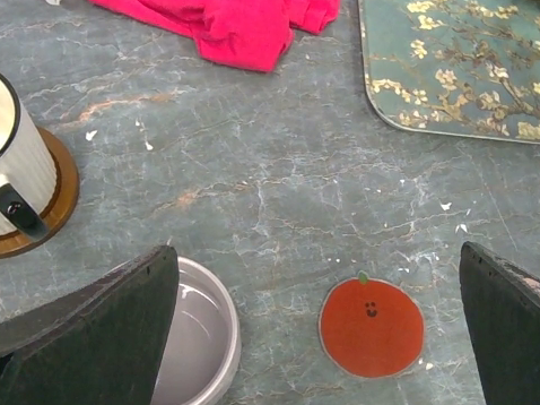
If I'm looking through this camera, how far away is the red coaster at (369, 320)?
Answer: About 39.1 centimetres
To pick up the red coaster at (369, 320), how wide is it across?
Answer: About 8.6 centimetres
